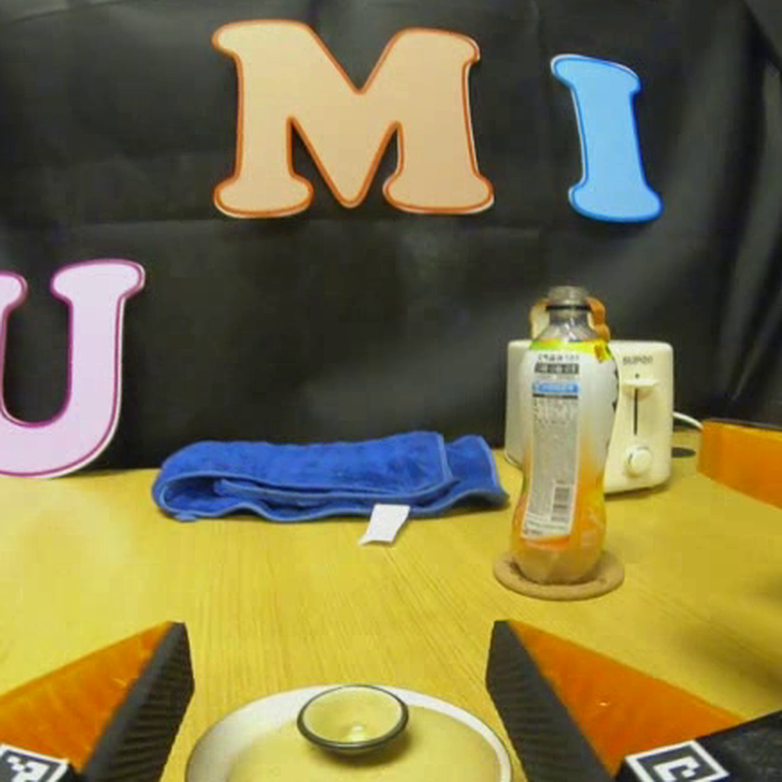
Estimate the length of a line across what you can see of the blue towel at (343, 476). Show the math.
Actual size ≈ 32.8 cm
Edges: (154, 485), (494, 470)
Apparent size = √((494 − 154)² + (485 − 470)²) = 340 px
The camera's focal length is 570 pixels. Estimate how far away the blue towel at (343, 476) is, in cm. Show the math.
Distance from the camera = focal length × actual size ÷ apparent size = 570 × 32.8 ÷ 340 = 55.0 cm
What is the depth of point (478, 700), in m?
0.206
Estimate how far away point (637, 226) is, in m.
0.656
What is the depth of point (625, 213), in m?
0.652
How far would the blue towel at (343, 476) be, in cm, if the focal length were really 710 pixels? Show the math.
Distance from the camera = focal length × actual size ÷ apparent size = 710 × 32.8 ÷ 340 = 68.5 cm
